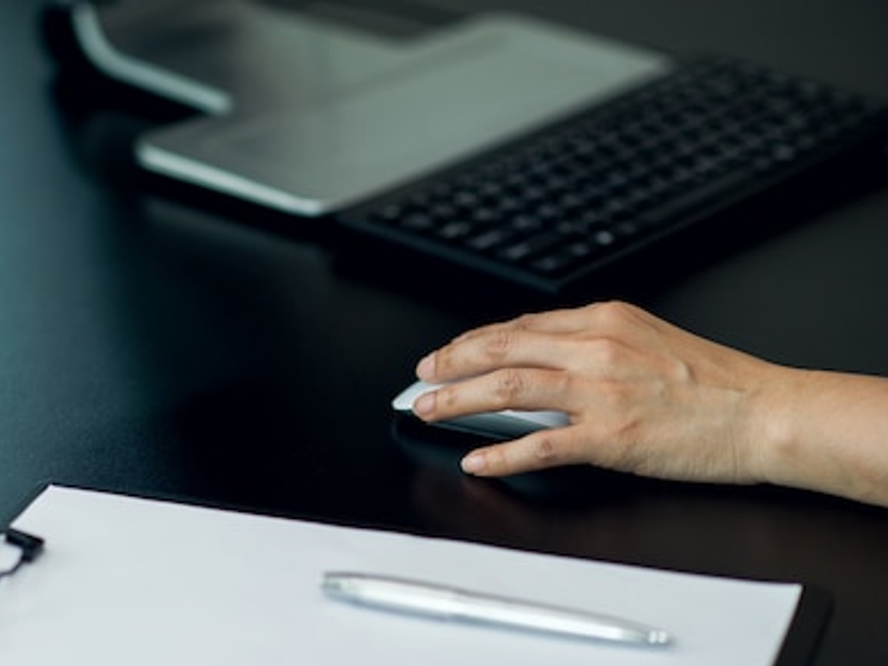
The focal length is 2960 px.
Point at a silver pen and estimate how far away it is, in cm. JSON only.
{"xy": [488, 609], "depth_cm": 98.1}
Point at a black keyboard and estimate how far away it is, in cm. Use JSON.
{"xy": [628, 172], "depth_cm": 134.6}
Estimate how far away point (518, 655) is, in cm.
96.6
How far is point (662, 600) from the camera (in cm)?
100.5
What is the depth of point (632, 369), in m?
1.11
